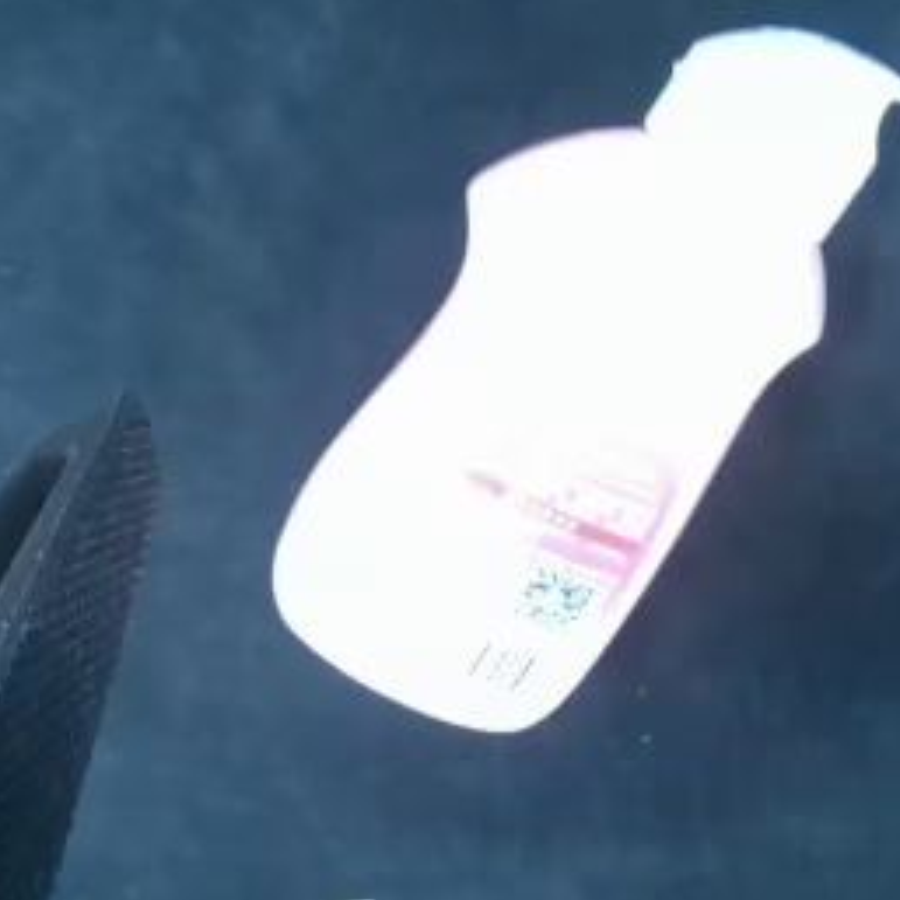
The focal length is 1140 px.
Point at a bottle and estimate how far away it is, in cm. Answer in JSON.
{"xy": [506, 488], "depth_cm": 15.8}
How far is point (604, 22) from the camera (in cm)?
15.1
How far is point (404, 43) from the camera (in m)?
0.157
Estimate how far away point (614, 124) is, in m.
0.158
